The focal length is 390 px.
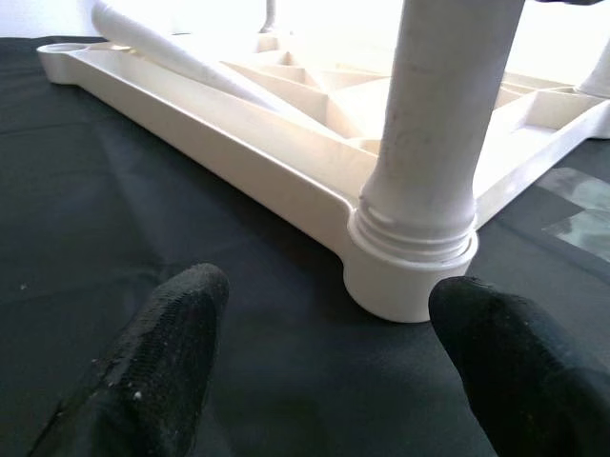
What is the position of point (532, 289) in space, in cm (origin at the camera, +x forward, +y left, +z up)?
(19.1, -10.8, -3.0)

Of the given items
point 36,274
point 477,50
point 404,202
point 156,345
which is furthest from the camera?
point 36,274

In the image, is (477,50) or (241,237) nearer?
(477,50)

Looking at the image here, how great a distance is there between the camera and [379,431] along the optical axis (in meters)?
0.126

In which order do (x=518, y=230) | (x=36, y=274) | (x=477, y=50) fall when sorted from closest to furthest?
(x=477, y=50) → (x=36, y=274) → (x=518, y=230)

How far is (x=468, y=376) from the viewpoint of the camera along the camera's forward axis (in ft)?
0.278

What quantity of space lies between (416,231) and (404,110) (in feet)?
0.135

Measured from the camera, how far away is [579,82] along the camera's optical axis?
38.2 cm

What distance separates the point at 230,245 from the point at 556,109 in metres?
0.342

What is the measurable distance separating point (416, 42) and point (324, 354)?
0.111m

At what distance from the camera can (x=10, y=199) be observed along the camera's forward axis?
0.234m

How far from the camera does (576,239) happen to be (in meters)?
0.234

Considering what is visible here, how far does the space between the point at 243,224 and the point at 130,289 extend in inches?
2.67

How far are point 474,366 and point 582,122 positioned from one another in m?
0.308

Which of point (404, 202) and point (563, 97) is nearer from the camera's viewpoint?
point (404, 202)

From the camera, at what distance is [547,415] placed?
0.061 metres

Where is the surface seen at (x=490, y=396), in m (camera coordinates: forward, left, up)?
(0.076, -0.035, -0.033)

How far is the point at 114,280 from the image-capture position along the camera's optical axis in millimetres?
180

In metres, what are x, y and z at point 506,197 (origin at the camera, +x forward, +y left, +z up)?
(0.240, -0.120, 0.020)

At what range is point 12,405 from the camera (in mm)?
130

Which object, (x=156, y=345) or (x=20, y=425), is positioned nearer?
(x=156, y=345)

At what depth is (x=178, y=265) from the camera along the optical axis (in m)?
0.189

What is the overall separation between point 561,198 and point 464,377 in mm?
241
